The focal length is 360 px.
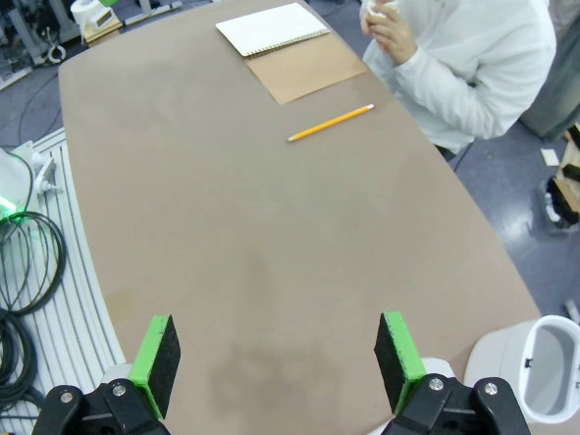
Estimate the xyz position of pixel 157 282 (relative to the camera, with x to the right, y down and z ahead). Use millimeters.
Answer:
(-185, 90, 470)

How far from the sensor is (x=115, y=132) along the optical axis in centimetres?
56.8

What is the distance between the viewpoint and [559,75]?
4.612 feet

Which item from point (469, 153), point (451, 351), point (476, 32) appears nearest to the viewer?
point (451, 351)

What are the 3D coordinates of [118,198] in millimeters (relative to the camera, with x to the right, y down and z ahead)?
(-270, -30, 517)

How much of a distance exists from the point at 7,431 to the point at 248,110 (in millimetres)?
799

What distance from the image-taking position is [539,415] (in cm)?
29.7

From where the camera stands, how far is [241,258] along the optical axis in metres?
0.492

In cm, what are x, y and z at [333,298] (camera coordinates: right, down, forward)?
(5.9, 11.0, 47.9)

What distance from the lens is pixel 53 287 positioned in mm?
580

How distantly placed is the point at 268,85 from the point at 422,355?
519mm

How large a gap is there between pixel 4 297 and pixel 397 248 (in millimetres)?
768

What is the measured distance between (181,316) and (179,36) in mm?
581

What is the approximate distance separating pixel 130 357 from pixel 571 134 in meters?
2.659

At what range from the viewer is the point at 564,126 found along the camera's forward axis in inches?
64.00

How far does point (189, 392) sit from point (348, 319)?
0.769ft

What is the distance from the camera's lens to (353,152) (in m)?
0.577

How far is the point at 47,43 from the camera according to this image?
68.57 inches

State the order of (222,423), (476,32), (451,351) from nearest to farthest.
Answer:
(222,423)
(451,351)
(476,32)

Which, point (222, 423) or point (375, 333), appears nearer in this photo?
point (222, 423)

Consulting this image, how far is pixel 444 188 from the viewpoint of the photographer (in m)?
0.562

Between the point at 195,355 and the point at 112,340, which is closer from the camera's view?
the point at 195,355

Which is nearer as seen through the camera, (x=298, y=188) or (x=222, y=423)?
(x=222, y=423)
